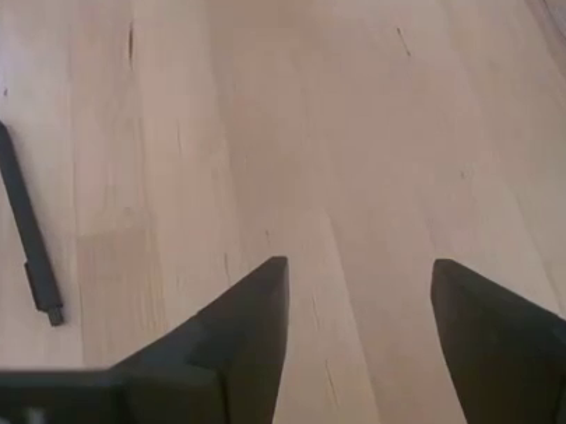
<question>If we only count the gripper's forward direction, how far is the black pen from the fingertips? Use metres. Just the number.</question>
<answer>0.144</answer>
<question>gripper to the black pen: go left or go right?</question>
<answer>left</answer>
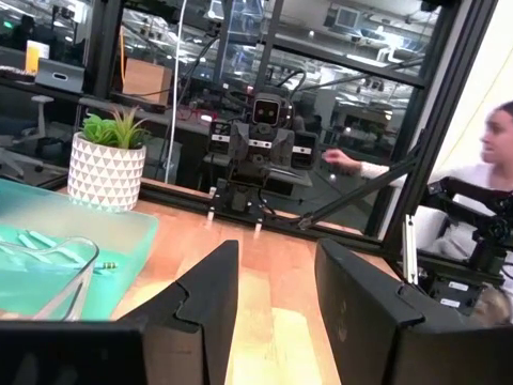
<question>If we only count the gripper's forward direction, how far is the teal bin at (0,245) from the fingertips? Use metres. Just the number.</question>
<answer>0.185</answer>
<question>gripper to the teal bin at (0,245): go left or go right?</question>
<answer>left</answer>
